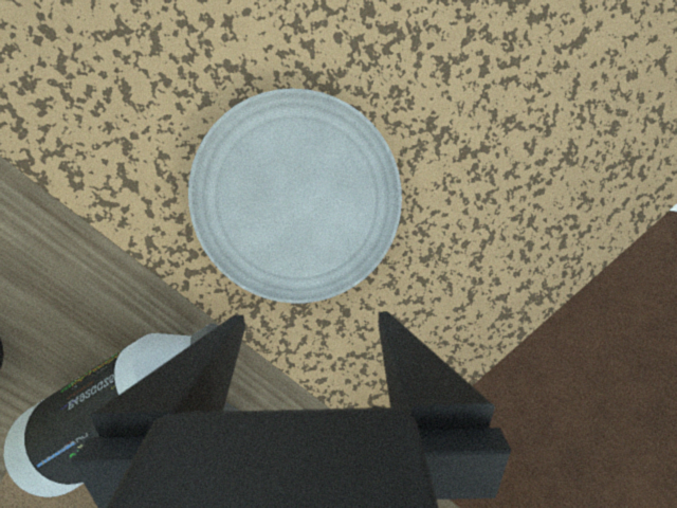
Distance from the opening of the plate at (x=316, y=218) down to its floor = 10 mm
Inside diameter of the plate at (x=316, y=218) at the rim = 150 mm
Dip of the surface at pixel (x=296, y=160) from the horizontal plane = 0 deg
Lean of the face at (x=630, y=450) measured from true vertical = 0 deg
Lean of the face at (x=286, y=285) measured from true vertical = 68 deg
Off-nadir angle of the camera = 14 deg
